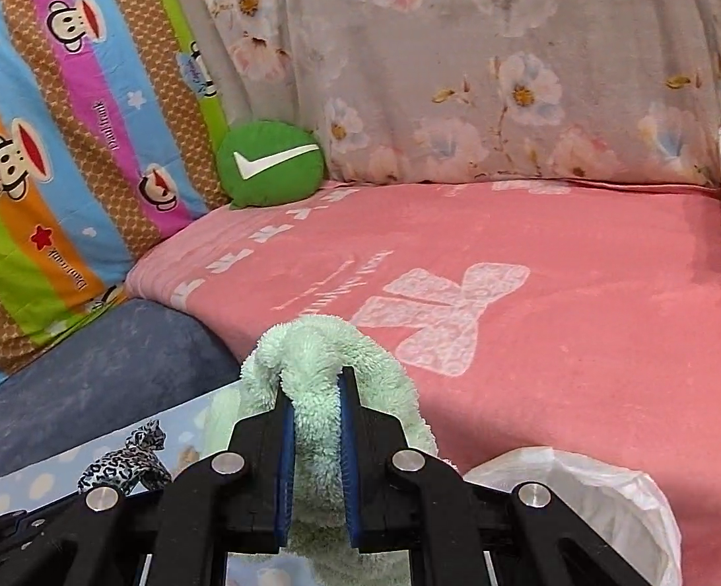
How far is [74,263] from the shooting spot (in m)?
0.91

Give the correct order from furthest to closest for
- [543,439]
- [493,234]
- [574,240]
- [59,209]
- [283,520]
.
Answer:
[59,209] → [493,234] → [574,240] → [543,439] → [283,520]

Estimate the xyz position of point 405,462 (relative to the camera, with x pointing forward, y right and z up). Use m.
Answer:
(0.075, 0.009, -0.033)

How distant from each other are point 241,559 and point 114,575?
398 mm

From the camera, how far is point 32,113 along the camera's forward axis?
27.72 inches

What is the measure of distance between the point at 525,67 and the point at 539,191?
0.29 m

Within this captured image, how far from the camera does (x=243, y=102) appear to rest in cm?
124.4

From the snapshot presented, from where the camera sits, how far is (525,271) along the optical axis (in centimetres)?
63.1

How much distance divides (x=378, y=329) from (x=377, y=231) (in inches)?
14.43

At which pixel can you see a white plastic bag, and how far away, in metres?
[593,493], 0.344 metres

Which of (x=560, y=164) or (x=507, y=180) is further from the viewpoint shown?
(x=507, y=180)

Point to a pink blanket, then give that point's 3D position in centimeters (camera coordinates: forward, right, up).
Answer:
[580,315], at (51.3, 30.8, -3.2)

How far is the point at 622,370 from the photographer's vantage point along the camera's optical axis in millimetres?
411

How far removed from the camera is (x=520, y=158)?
3.005ft

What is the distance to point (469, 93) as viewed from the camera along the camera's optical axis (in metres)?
0.87

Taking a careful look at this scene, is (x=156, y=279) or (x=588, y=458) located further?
(x=156, y=279)

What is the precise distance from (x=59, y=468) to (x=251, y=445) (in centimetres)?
68.5

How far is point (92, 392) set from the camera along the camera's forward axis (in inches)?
27.80

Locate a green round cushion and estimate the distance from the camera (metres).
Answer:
(273,163), 1.247 metres

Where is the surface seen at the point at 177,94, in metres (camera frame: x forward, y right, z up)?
(1.070, -0.556, 0.620)

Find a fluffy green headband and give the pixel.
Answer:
(335, 355)
